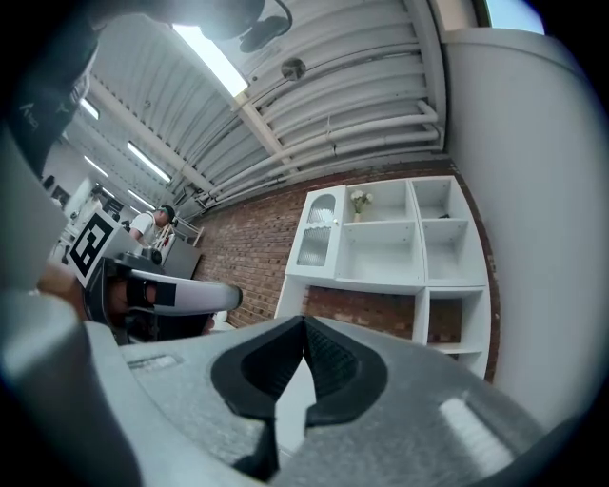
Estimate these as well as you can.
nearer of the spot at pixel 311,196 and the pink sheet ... No pink sheet in this image.
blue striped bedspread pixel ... Not in this picture.
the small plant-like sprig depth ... 0.914 meters.
